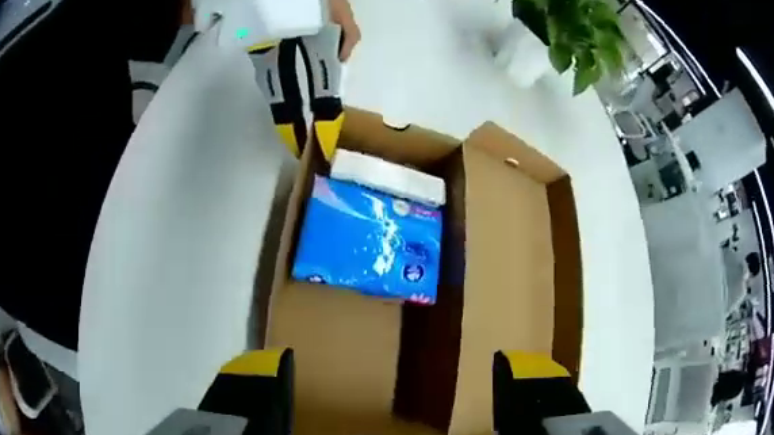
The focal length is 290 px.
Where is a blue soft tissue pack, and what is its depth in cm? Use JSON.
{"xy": [368, 240], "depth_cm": 25.8}
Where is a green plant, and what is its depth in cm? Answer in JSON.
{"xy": [582, 44], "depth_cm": 37.6}
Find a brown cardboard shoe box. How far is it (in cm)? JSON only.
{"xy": [390, 371], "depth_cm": 28.3}
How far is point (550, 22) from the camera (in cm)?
36.1
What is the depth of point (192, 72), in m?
0.319
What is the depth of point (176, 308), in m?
0.234
